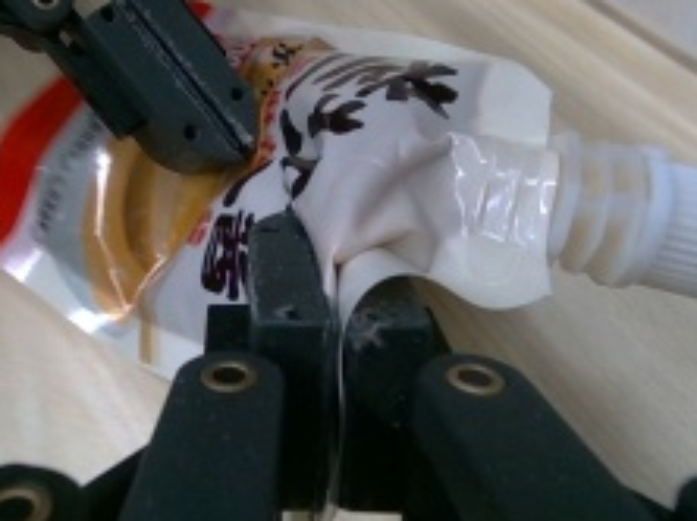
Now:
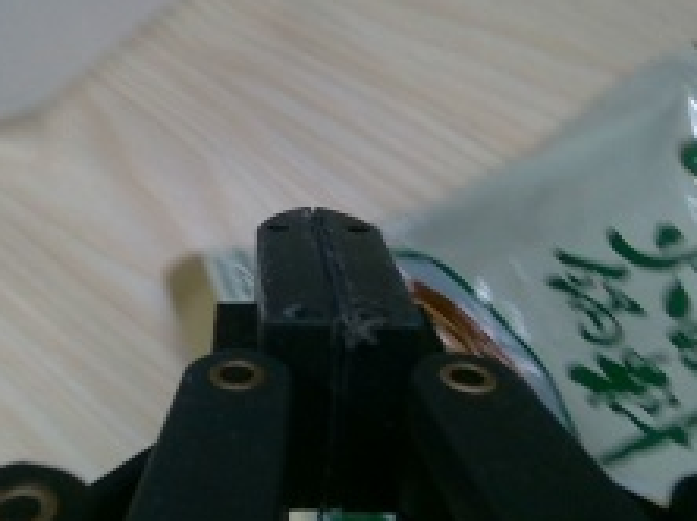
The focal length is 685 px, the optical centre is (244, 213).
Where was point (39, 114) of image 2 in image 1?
out of view
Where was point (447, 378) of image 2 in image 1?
on the gripper
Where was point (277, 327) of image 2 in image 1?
on the gripper
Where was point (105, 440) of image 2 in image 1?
out of view
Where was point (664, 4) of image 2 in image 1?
out of view
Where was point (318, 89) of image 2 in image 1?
out of view
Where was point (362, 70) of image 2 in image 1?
out of view
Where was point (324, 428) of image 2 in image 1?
on the gripper
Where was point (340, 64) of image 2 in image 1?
out of view
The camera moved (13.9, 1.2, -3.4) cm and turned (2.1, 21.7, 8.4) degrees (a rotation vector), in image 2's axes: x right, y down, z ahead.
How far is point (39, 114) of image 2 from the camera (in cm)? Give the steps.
In image 1: out of view, so can't triangulate
Estimated depth ≈ 19.8 cm
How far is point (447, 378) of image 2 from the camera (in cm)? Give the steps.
In image 1: it moves with the camera, so can't triangulate
Estimated depth ≈ 7.0 cm
